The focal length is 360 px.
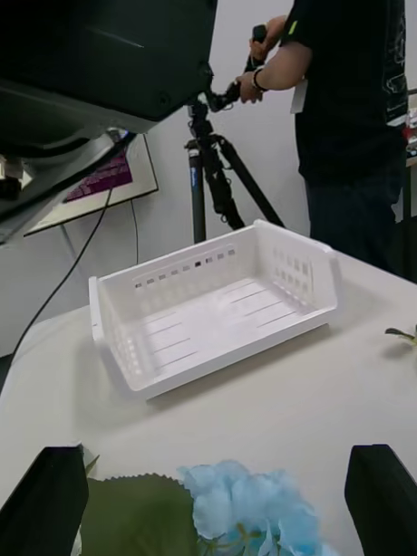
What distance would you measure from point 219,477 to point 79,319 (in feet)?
2.01

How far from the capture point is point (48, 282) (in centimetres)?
205.7

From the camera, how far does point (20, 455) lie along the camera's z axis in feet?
1.51

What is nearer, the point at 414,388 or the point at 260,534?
the point at 260,534

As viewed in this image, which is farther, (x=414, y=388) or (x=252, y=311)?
(x=252, y=311)

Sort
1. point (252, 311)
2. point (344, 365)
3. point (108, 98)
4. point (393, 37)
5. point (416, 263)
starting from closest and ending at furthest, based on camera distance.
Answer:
point (108, 98)
point (344, 365)
point (252, 311)
point (393, 37)
point (416, 263)

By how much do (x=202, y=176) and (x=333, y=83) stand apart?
0.45 meters

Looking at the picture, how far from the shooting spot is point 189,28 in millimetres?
108

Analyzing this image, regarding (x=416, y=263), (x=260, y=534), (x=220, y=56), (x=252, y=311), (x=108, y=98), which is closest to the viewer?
(x=108, y=98)

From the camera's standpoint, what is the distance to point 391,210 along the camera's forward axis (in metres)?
1.11

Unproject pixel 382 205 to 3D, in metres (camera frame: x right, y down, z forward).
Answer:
(0.535, -0.225, 1.096)

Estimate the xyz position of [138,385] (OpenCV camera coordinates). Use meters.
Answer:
(-0.095, 0.145, 0.478)

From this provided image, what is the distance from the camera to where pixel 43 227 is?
5.318 ft

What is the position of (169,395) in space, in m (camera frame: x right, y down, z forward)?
(-0.054, 0.166, 0.502)

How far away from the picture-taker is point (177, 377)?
1.565 ft

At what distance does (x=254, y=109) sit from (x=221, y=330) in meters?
1.76

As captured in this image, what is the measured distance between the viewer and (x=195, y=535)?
0.24 m

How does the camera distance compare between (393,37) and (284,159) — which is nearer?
(393,37)

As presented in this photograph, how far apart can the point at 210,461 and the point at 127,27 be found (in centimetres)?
39.8

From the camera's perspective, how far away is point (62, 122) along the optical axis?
5.26 inches

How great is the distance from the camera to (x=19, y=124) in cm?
13.0

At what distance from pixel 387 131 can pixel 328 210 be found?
279 mm

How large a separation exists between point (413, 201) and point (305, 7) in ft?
6.81
